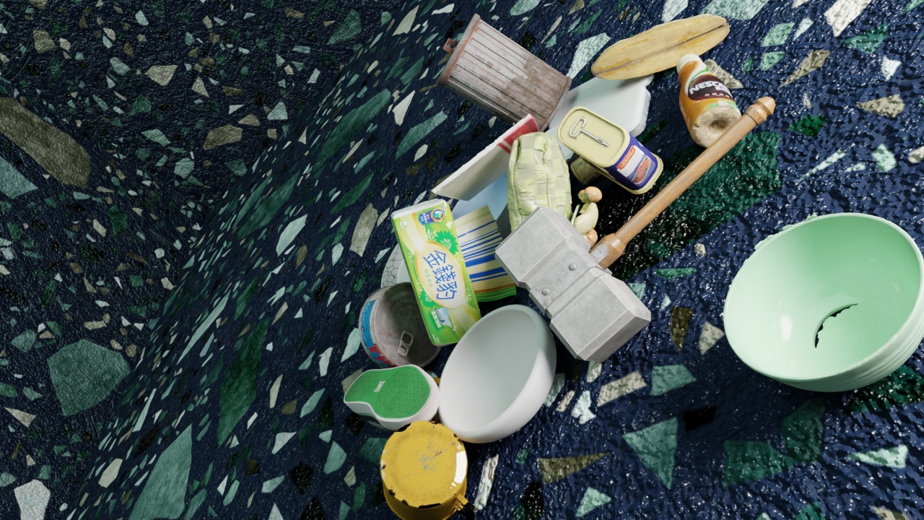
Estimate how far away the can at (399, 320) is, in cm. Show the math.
Edge pixels: (383, 287), (421, 366)
Actual size ~ 13.2 cm
Size in pixels = sqrt((421 - 383)**2 + (366 - 287)**2) = 88 px
Focal length ~ 660 px
Distance = focal length * actual size / size in pixels = 660 * 13.2 / 88 = 99.0 cm
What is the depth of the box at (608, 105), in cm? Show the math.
Edge pixels: (547, 133), (652, 75)
Actual size ~ 18.7 cm
Size in pixels = sqrt((652 - 547)**2 + (133 - 75)**2) = 120 px
Distance = focal length * actual size / size in pixels = 660 * 18.7 / 120 = 102.8 cm
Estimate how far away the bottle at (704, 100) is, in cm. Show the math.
Edge pixels: (681, 57), (721, 134)
Actual size ~ 11.0 cm
Size in pixels = sqrt((721 - 681)**2 + (134 - 57)**2) = 87 px
Distance = focal length * actual size / size in pixels = 660 * 11.0 / 87 = 83.4 cm
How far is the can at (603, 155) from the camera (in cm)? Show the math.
Edge pixels: (563, 118), (657, 179)
Actual size ~ 14.6 cm
Size in pixels = sqrt((657 - 563)**2 + (179 - 118)**2) = 112 px
Distance = focal length * actual size / size in pixels = 660 * 14.6 / 112 = 86.0 cm
